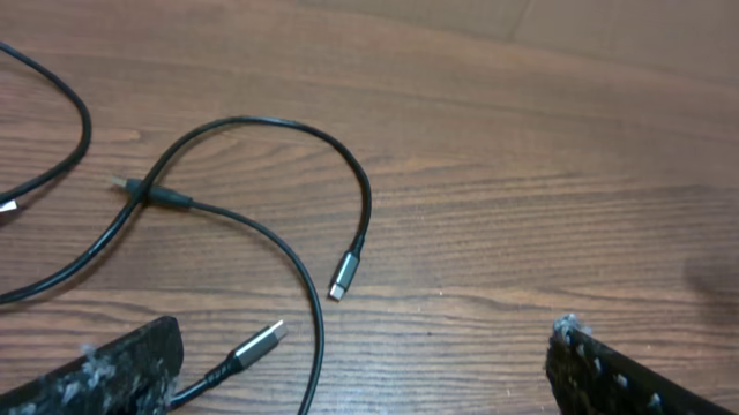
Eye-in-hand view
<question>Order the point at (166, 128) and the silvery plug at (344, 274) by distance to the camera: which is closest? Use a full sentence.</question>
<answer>Of the two, the point at (166, 128) and the silvery plug at (344, 274), the one nearest the camera is the silvery plug at (344, 274).</answer>
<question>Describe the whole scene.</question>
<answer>Several black cables lie loosely curved on a brown wood-grain surface, mostly on the left side of the view. Some of their ends have silvery metal connectors. Two dark gripper fingers with pale, worn-looking patches reach in from the bottom corners.</answer>
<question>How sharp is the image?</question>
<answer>Somewhat soft and slightly blurry</answer>
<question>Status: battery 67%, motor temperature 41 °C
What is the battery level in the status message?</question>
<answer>67%</answer>
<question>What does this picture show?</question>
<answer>It shows black cables with metal-tipped connectors lying on a wood-grain surface, seen from between two gripper fingers.</answer>
